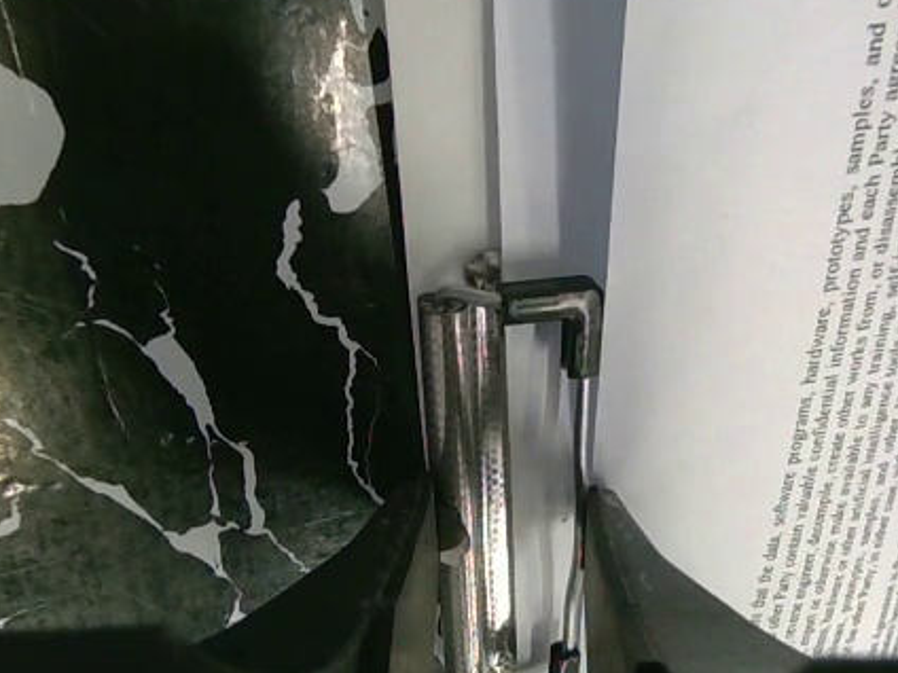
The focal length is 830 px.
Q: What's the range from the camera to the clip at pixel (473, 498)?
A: Its depth is about 142 mm.
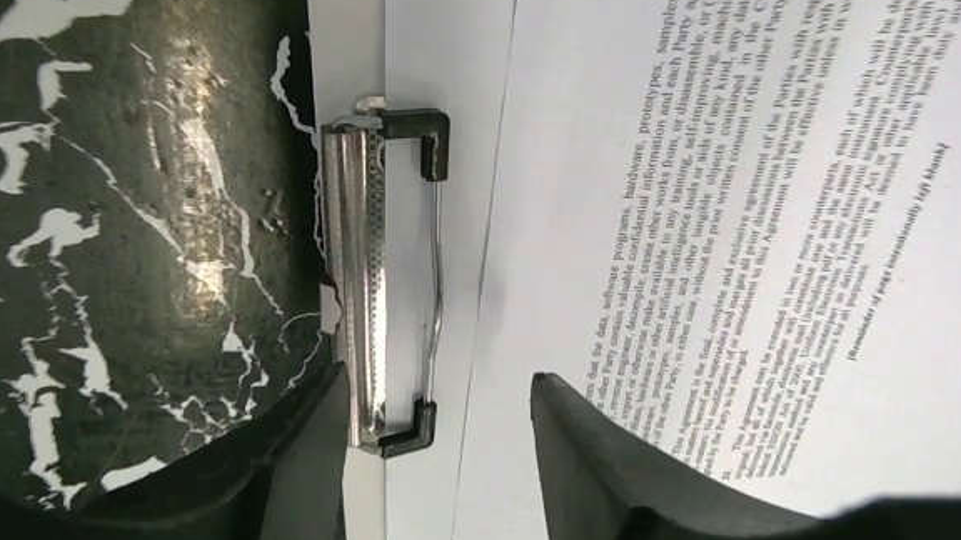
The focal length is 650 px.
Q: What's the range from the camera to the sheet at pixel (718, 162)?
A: Its depth is about 163 mm.
